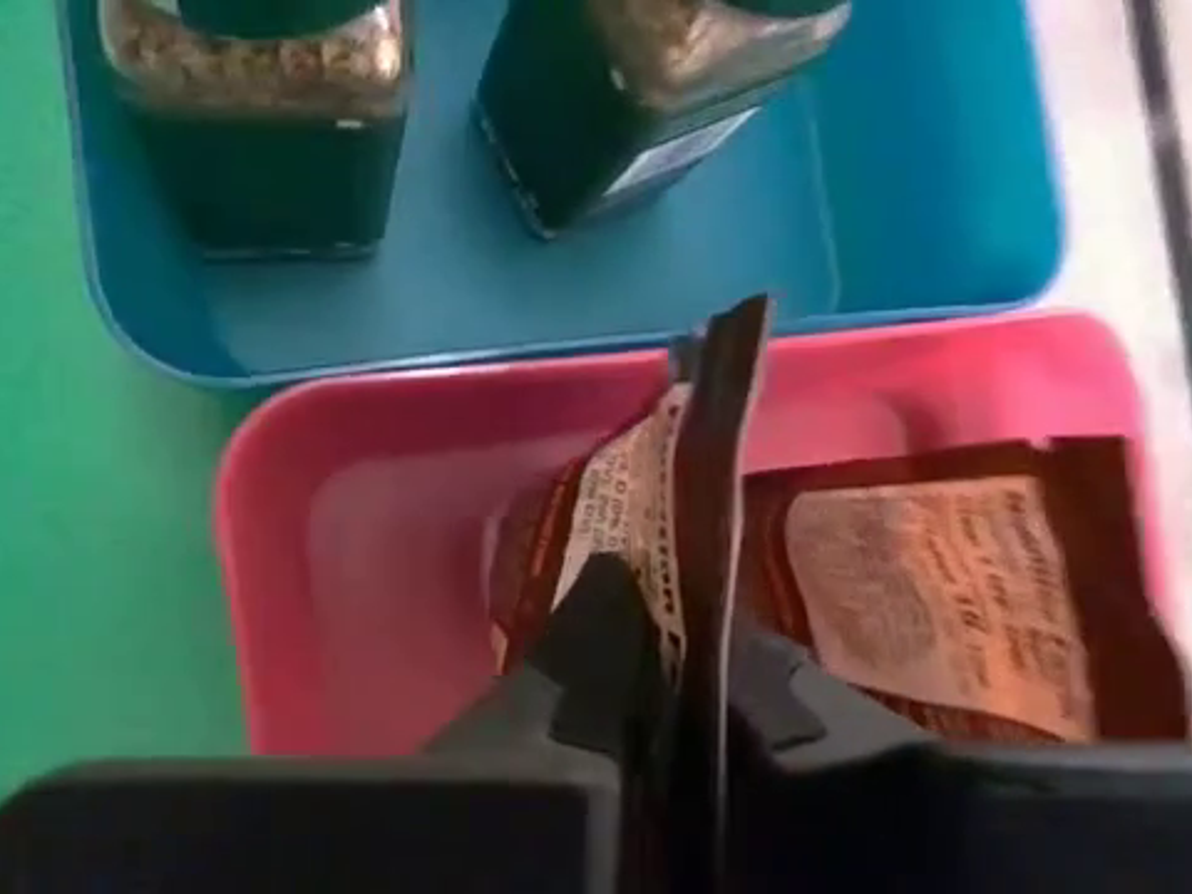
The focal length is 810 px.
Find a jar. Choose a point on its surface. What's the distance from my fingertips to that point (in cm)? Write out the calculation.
Where the fingertips would meet: pixel (639, 587), depth ~ 10.9 cm
Jar: pixel (264, 83), depth ~ 10.5 cm
Forward = object depth - fingertip depth = 10.5 - 10.9 = -0.4 cm
Right of the fingertips ~ -5.0 cm
Down from the fingertips ~ -6.7 cm
Straight-line distance = sqrt(forward**2 + right**2 + down**2) = sqrt((-0.4)**2 + (-5.0)**2 + (-6.7)**2) = 8.4 cm
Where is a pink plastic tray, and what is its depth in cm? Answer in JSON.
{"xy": [376, 463], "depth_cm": 18.9}
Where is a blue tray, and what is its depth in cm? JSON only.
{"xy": [872, 202], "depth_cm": 21.5}
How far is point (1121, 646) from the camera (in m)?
0.10
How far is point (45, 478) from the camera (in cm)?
17.3
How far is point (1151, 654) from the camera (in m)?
0.10
